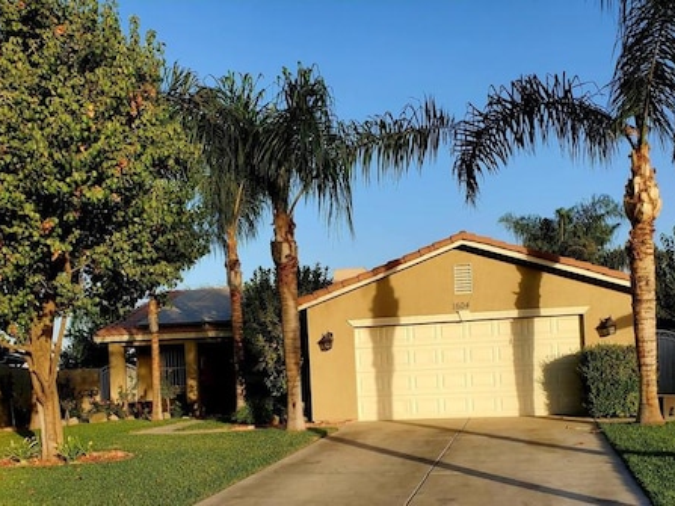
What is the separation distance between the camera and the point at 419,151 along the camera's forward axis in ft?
54.7

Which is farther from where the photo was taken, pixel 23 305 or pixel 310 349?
pixel 310 349

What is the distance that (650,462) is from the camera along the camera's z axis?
34.7ft

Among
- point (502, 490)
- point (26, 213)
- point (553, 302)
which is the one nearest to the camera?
point (502, 490)

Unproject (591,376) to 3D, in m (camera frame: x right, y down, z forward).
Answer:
(5.05, 2.46, 16.79)

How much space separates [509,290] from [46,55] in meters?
10.5

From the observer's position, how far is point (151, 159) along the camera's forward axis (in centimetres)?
1399

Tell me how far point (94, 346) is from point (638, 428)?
2791 cm

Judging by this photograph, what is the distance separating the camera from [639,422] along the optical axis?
14.8 meters

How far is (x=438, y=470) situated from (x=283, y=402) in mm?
8501

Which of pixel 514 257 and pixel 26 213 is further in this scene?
pixel 514 257

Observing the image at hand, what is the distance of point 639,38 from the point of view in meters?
12.7

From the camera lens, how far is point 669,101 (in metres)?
13.5

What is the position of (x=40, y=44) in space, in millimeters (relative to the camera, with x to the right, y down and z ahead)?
(-4859, -3406, 14004)

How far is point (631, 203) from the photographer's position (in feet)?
47.9

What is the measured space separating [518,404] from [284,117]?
314 inches

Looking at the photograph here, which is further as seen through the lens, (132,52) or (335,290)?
(335,290)

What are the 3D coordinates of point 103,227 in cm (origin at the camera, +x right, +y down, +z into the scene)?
(-399, -44, 1458)

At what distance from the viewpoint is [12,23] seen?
1361 centimetres

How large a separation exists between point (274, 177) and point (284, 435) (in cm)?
490

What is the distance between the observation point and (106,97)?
44.5ft

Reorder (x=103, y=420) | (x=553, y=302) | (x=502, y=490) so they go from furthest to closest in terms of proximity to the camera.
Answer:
(x=103, y=420)
(x=553, y=302)
(x=502, y=490)

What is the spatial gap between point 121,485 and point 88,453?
357 cm
